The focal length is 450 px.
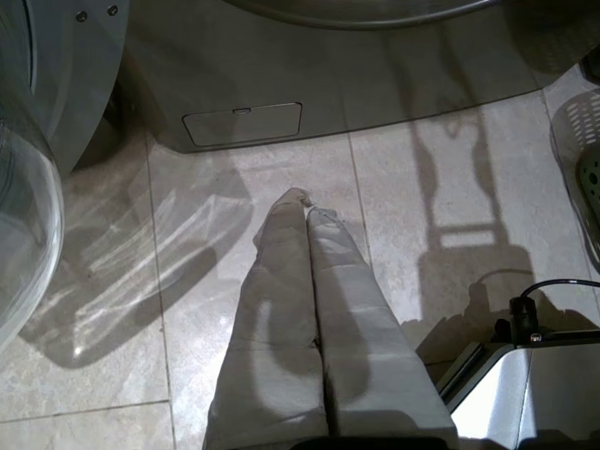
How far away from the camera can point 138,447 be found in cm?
67.6

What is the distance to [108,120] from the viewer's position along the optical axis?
0.680m

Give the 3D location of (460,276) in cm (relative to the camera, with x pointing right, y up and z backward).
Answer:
(25.8, -8.4, -74.9)

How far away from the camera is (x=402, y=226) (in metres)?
0.764

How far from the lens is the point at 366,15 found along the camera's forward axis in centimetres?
49.0

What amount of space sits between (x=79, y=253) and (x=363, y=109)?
1.677 ft

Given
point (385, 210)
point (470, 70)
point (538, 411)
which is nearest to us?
point (538, 411)

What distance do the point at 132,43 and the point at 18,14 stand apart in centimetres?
20.9

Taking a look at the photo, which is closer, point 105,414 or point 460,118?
point 105,414

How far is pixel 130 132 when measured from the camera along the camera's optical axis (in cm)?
77.4

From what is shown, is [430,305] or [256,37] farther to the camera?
[430,305]

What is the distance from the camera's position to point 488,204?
30.53 inches

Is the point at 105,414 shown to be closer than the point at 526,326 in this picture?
No

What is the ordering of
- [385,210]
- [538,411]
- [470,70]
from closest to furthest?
[538,411]
[470,70]
[385,210]

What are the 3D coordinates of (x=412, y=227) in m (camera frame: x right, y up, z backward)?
(0.184, -0.006, -0.764)

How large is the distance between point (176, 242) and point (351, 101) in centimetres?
35.4

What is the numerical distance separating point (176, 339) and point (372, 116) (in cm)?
47.4

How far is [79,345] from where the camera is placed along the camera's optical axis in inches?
27.62

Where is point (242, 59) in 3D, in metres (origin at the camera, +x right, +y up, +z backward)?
(-0.064, 0.184, -0.512)

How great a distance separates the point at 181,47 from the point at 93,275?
42.6cm

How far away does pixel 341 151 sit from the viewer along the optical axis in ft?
2.579

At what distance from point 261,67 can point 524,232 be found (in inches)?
20.05

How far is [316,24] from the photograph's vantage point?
474mm
